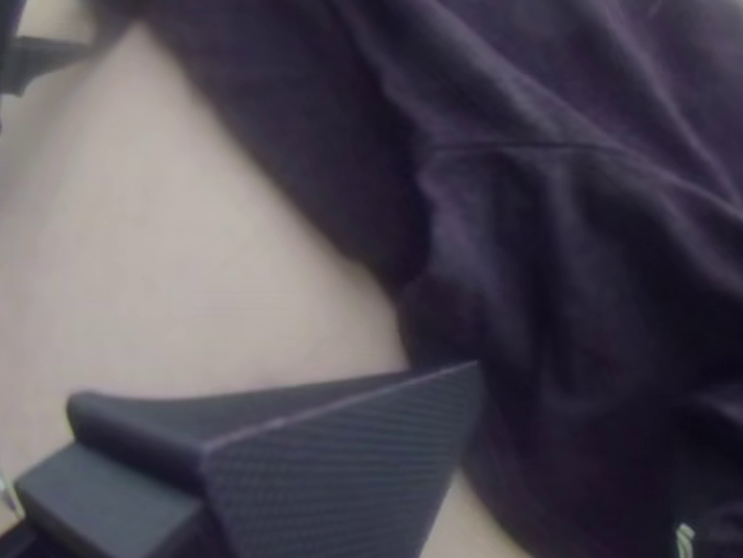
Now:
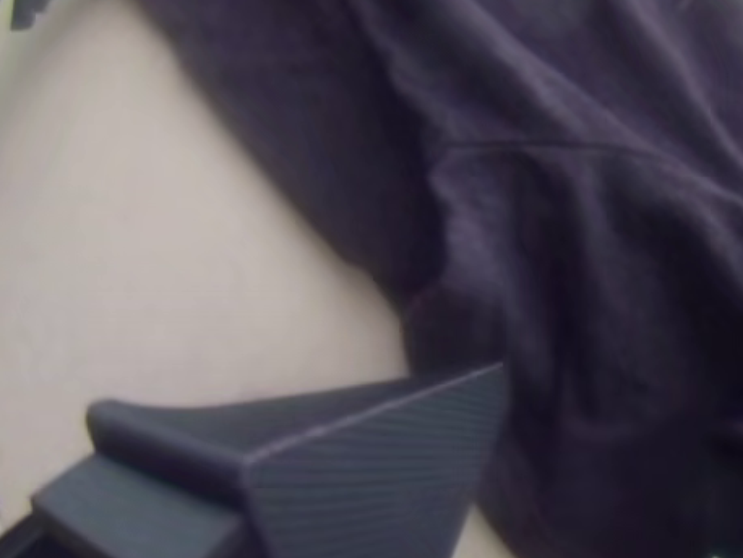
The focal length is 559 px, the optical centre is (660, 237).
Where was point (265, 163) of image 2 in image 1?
[270, 170]
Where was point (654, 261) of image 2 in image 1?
[619, 247]
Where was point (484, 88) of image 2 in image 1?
[466, 95]
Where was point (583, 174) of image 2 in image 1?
[555, 171]
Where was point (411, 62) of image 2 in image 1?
[400, 74]
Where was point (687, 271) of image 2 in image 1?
[649, 256]
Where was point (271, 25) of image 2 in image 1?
[273, 42]
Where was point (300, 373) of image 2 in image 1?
[305, 361]
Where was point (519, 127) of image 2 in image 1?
[497, 130]
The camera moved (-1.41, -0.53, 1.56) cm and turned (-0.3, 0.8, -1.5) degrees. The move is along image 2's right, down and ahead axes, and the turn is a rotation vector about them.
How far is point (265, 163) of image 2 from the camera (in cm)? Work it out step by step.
Match in image 1: (270, 170)
Lens distortion: too large to triangulate
Estimated depth ≈ 19.1 cm
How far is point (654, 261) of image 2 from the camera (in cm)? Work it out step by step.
Match in image 1: (619, 247)
Lens distortion: small
Corrected for the turn = (619, 247) rotated by (0.3, -0.8, 1.5) degrees = (611, 243)
Parallax in x = 611 - 654 = -43 px
Pixels from centre = 611 - 660 = -49 px
Depth = (focal length · move right - pixels from centre · move ahead) / parallax = (559 · (-1.41) - (-49) · 1.56) / (-43) = (-788.19 - (-76.44)) / (-43) = -711.75 / (-43) = 16.6 cm
